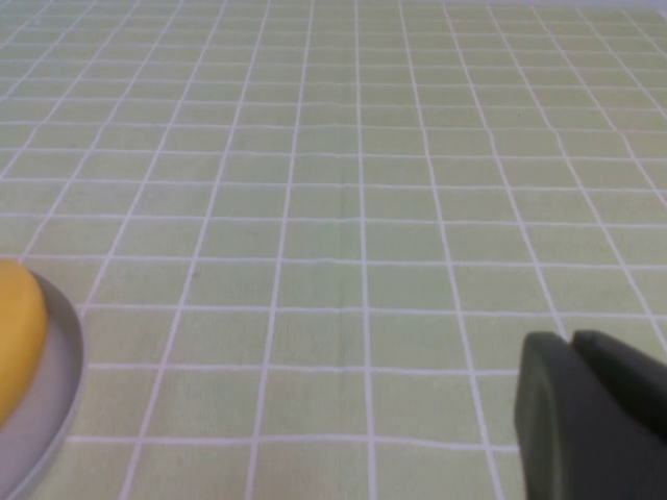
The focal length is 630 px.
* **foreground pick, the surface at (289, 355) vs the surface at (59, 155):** the surface at (289, 355)
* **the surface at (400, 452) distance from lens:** 26.0 cm
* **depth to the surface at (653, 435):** 8.0 cm
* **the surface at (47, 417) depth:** 26.8 cm
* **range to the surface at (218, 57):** 57.5 cm
